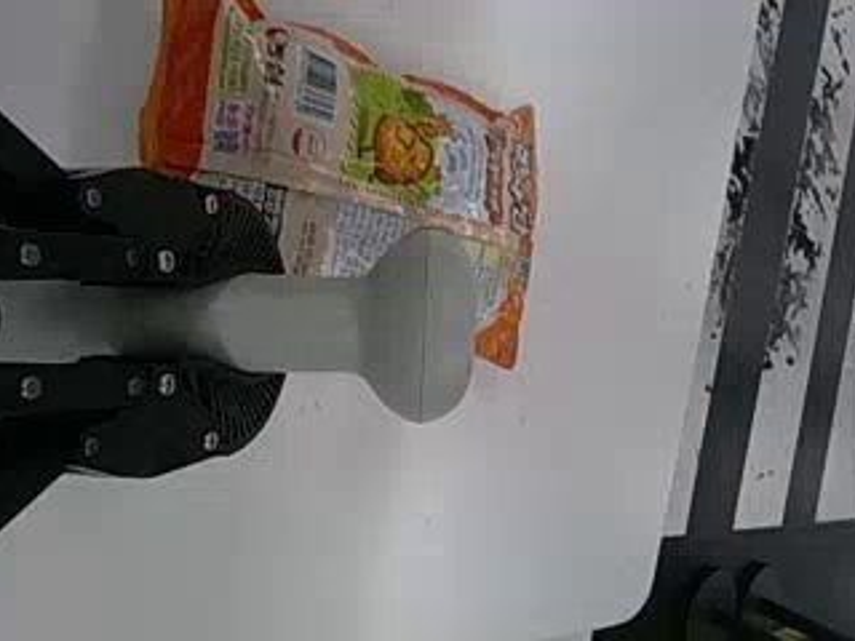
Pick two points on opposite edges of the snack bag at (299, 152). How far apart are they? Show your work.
Actual span ≈ 21.0 cm
Opposite edges: (151, 95), (530, 242)
Apparent span = sqrt((530 - 151)^2 + (242 - 95)^2) = 407 px
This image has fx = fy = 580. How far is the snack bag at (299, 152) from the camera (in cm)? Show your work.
Distance = focal length * actual span / apparent span = 580 * 21.0 / 407 = 29.9 cm
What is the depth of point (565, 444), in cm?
46.9
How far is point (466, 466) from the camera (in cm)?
41.1
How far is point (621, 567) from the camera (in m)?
0.527
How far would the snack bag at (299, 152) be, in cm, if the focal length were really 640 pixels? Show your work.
Distance = focal length * actual span / apparent span = 640 * 21.0 / 407 = 33.0 cm
